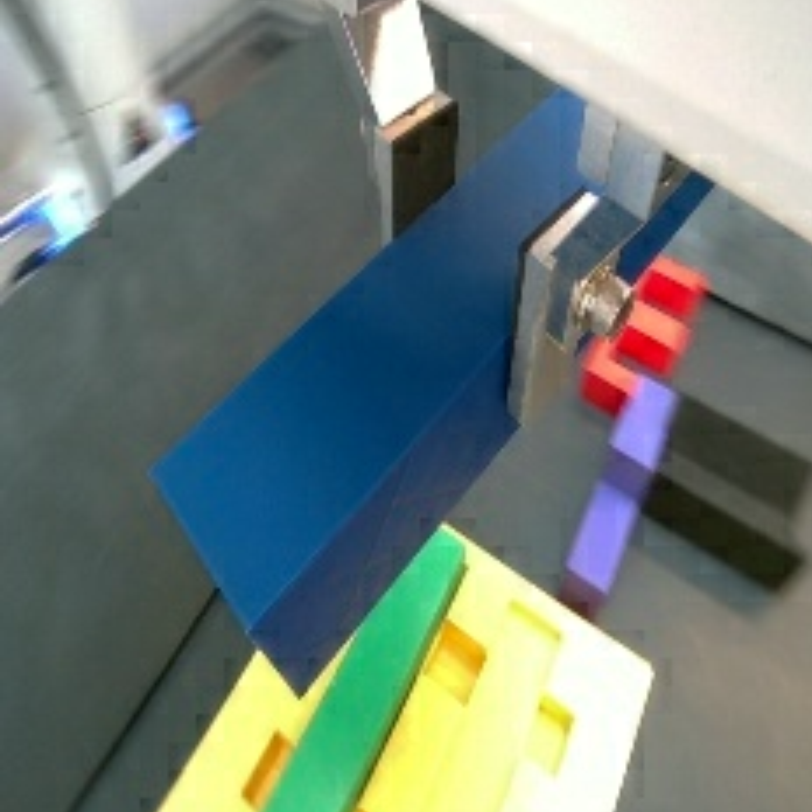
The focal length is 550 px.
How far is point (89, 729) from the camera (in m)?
0.371
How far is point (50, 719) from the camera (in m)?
0.357
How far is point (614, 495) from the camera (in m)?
0.402
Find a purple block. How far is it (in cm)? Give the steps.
Position in the image: (607, 523)
Edge pixels: (576, 543), (619, 558)
Size in the image = √((619 − 576)² + (558 − 543)²) = 46 px
Physical size ≈ 3.0 cm
Depth = focal length × physical size / size in the image = 550 × 3.0 / 46 = 35.9 cm
